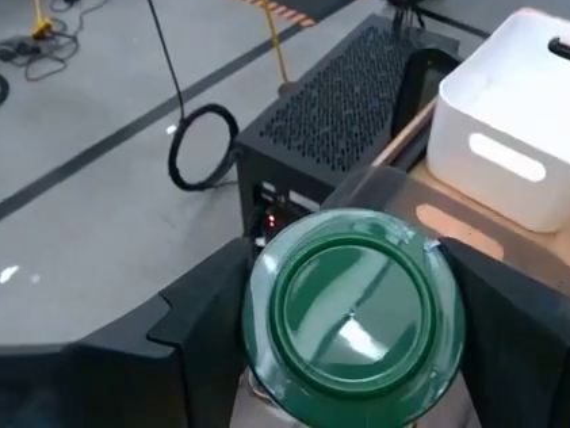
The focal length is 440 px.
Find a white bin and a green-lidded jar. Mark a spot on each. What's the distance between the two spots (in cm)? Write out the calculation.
White bin: at (534, 117), depth ≈ 44.2 cm
Green-lidded jar: at (354, 308), depth ≈ 8.2 cm
Offset in the image plane ≈ 24.5 cm
Depth offset = 44.2 - 8.2 = 36.0 cm
Distance = sqrt(offset in the image plane^2 + depth offset^2) = sqrt(24.5^2 + 36.0^2) = 43.5 cm
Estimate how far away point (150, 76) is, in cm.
186.2
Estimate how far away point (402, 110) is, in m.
0.510
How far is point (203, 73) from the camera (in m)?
1.876
